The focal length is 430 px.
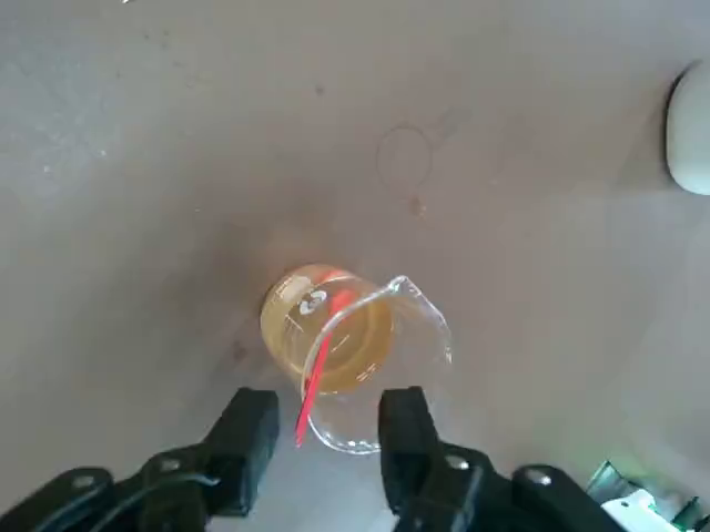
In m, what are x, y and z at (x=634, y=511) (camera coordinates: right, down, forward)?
(0.298, 0.261, 0.460)

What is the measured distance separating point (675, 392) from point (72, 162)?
2.007ft

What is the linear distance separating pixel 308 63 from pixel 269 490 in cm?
27.3

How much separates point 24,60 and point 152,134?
57 mm

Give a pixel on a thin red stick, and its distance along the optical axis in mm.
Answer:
[316, 371], 184 mm

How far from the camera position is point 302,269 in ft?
0.85

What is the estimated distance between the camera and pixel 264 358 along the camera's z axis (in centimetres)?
26.8

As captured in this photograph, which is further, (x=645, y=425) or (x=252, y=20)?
(x=645, y=425)

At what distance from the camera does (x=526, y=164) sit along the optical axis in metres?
0.33

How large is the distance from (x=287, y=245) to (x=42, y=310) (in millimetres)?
129

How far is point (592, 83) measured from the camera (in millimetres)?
337

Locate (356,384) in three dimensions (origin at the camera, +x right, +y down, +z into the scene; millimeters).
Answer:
(-1, 64, 243)

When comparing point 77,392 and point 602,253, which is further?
point 602,253

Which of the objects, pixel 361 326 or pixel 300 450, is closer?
pixel 361 326

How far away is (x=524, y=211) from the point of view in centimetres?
33.4

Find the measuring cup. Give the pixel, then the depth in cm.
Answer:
[346, 334], 25.3 cm

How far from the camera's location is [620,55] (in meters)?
0.34

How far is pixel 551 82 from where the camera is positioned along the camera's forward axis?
319 millimetres

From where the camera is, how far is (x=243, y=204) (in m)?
0.24
